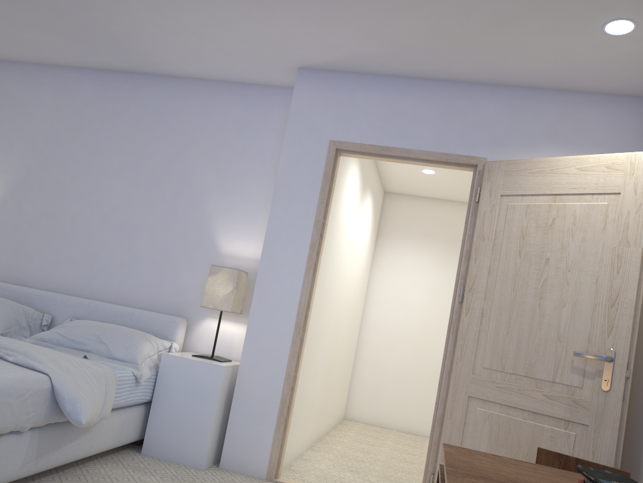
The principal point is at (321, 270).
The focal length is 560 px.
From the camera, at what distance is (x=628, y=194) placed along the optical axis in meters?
2.63

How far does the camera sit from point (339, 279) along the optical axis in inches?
171

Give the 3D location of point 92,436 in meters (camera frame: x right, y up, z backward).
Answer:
(-1.16, -0.84, -2.82)

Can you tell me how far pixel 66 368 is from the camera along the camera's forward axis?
8.45ft

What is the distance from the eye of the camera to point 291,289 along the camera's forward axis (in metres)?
3.34

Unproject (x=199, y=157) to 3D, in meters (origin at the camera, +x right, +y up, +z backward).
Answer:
(-0.85, 0.80, -3.90)

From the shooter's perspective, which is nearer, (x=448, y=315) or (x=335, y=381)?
(x=335, y=381)

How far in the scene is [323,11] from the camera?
283cm

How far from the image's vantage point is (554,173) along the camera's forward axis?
2882mm

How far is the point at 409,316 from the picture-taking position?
19.5ft

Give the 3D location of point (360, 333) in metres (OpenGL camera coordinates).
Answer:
(0.42, -0.67, -6.01)

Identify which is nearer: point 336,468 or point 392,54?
point 392,54

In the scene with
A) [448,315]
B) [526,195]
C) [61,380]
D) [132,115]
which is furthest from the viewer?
[448,315]

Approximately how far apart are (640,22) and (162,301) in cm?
313

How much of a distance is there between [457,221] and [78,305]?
153 inches

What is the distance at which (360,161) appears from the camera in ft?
14.5

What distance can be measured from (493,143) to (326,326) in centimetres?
176

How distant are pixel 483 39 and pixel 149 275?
8.43 ft

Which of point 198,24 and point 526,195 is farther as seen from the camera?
point 198,24

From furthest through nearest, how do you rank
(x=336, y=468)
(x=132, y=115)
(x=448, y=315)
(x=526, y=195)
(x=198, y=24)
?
(x=448, y=315), (x=132, y=115), (x=336, y=468), (x=198, y=24), (x=526, y=195)

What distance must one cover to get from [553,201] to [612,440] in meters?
1.18

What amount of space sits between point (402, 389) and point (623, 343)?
349 cm

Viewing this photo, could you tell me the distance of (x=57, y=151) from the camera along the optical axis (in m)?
4.14
